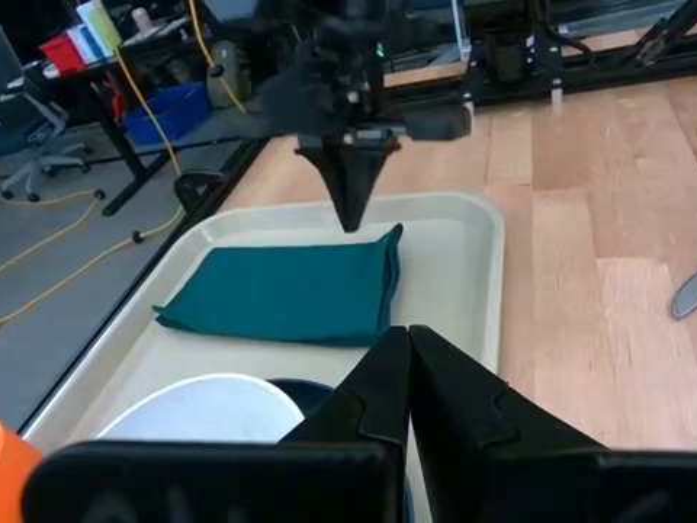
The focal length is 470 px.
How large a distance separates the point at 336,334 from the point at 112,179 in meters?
3.55

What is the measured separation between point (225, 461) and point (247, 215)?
1.737 ft

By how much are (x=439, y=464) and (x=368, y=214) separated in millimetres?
428

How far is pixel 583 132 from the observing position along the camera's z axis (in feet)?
1.71

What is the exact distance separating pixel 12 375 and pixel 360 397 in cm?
240.8

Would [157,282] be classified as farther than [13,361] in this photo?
No

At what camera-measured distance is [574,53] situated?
63.2 centimetres

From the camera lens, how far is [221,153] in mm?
3142

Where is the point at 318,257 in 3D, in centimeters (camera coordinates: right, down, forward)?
(-3.0, -0.4, 47.0)

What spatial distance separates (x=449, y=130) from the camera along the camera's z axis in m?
0.31

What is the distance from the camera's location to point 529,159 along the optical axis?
1.676 feet

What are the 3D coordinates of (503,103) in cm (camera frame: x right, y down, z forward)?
(20.4, -20.8, 61.9)

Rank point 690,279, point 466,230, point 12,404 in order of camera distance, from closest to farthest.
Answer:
1. point 690,279
2. point 466,230
3. point 12,404

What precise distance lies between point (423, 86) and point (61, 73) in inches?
92.52

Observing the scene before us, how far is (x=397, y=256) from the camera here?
0.43m

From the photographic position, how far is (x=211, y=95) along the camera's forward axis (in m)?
3.71

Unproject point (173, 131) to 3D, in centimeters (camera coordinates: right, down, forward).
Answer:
(-132.7, -98.7, 356.5)

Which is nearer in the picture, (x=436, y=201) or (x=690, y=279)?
(x=690, y=279)

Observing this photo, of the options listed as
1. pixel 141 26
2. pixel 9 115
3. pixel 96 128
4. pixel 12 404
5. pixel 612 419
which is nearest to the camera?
pixel 612 419

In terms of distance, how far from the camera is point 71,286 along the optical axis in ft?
7.86

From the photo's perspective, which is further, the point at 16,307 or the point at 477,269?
the point at 16,307

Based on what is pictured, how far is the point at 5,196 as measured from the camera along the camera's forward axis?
12.380 feet

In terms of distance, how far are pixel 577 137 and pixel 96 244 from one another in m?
2.76
